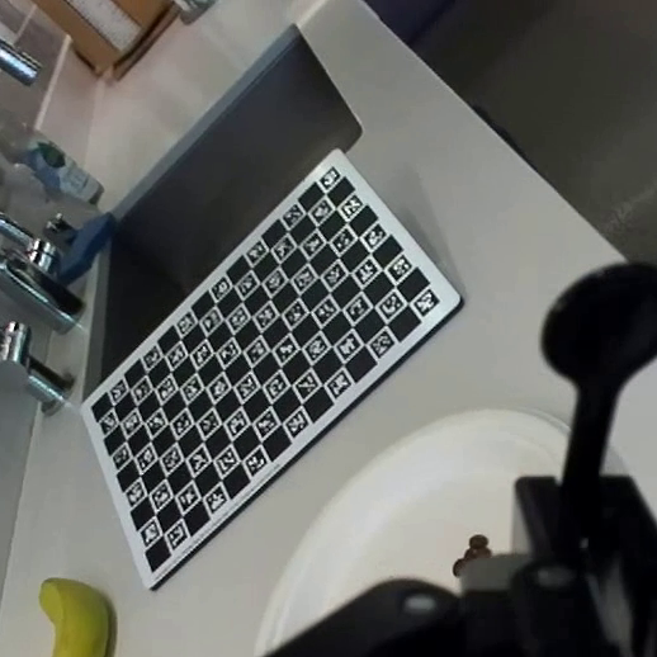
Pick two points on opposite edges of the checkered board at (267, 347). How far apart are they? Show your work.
Real size ≈ 29.6 cm
Endpoints: (111, 492), (400, 225)
Size in the image = sqrt((400 - 111)^2 + (492 - 225)^2) = 393 px
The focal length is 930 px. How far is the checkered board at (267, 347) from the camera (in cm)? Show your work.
Distance = focal length * real size / size in the image = 930 * 29.6 / 393 = 70.0 cm
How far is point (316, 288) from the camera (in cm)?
68.3
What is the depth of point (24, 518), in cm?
89.7
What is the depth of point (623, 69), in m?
2.556
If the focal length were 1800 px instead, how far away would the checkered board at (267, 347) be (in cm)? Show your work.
Distance = focal length * real size / size in the image = 1800 * 29.6 / 393 = 135.6 cm
